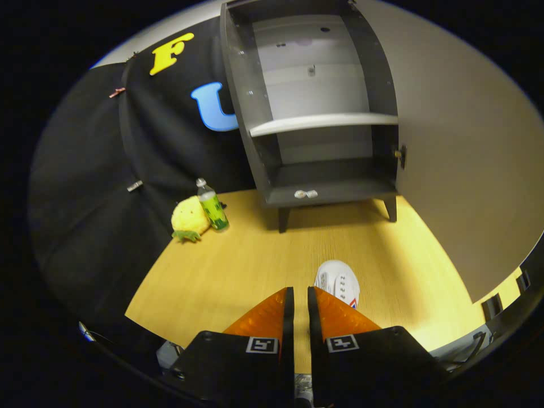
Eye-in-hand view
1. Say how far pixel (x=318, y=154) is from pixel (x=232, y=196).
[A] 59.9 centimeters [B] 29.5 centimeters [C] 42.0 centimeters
C
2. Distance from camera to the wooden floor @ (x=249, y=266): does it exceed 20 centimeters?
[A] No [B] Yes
B
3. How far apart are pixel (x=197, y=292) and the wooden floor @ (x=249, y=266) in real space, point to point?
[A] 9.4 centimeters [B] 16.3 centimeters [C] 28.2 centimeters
B
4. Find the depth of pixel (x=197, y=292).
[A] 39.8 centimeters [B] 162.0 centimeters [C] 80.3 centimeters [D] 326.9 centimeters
A
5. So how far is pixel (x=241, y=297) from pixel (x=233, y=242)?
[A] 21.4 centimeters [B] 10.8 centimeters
A
